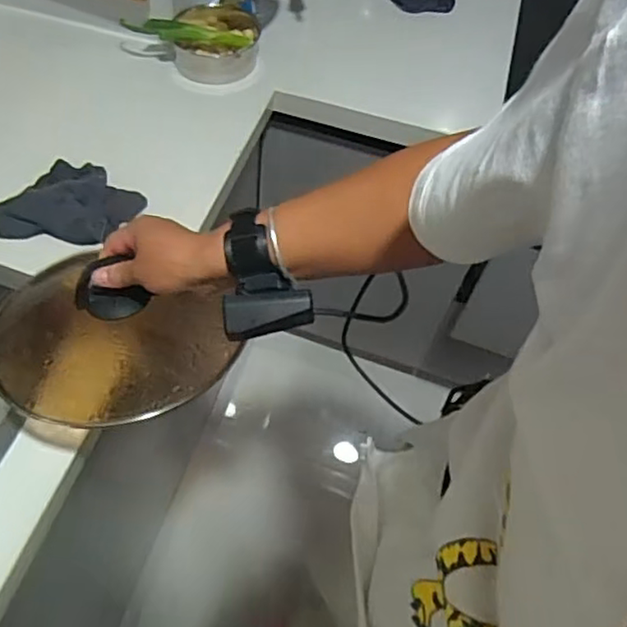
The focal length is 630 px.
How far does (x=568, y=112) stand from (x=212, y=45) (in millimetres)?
820

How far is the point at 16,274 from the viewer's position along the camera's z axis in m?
0.704

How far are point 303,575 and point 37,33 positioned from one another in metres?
1.180

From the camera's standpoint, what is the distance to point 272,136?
1.079 meters

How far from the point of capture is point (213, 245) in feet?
1.617

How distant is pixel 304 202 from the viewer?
0.475 metres

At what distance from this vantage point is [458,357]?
1215mm

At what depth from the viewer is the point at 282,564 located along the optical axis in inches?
56.53

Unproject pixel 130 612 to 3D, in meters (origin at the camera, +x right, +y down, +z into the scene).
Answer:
(-0.373, 0.567, 1.333)

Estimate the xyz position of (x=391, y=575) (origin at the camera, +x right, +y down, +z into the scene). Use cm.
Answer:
(4.3, 15.5, 43.3)

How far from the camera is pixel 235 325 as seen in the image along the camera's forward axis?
0.492 meters

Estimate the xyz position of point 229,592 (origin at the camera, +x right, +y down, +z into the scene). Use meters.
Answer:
(-0.186, 0.548, 1.405)

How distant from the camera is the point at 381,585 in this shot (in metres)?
0.441

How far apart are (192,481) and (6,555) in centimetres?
84.8

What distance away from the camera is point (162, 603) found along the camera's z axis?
136.0cm
